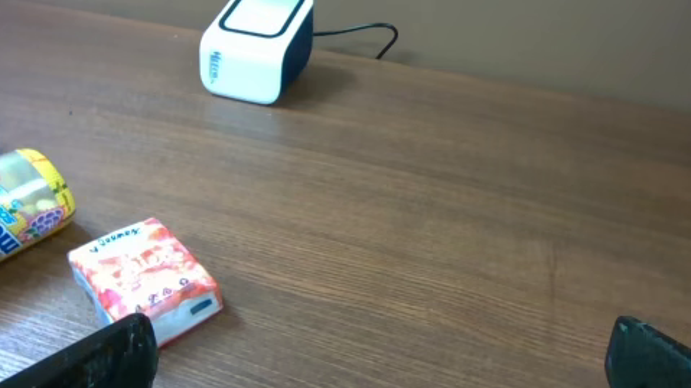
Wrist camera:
<question>how far ahead of the gripper tips is the can at (0, 204) along its axis
I need it in millimetres.</question>
<answer>159 millimeters.</answer>
<question>What side-to-side motion aligns the claw with the can at (0, 204)? I need it in millimetres.</question>
<answer>220 millimeters to the left.</answer>
